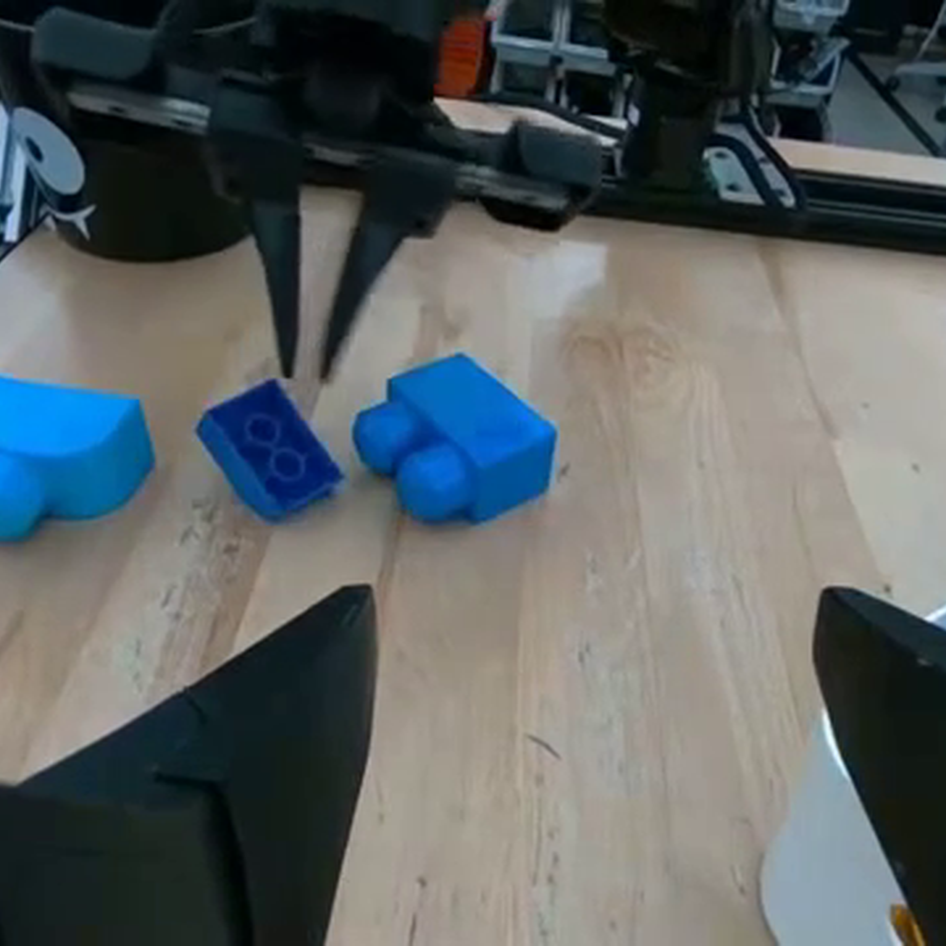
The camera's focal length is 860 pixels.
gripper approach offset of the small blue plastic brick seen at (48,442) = 0.182 meters.
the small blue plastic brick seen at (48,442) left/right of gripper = Left.
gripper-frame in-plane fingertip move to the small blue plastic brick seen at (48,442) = Left by 0.175 meters, down by 0.036 meters.
